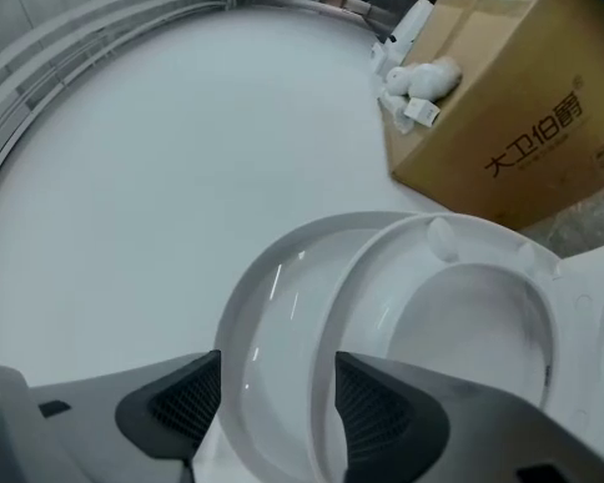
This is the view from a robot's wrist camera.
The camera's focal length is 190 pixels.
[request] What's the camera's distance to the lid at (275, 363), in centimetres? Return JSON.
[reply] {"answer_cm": 17.9}
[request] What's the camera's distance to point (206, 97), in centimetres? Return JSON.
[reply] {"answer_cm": 63.1}
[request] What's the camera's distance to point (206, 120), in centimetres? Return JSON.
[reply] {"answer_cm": 57.4}
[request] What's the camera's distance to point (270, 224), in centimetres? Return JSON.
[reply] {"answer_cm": 46.3}
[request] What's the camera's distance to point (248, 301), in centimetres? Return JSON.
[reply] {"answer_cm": 19.7}
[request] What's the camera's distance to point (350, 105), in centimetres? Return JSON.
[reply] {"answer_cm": 77.7}
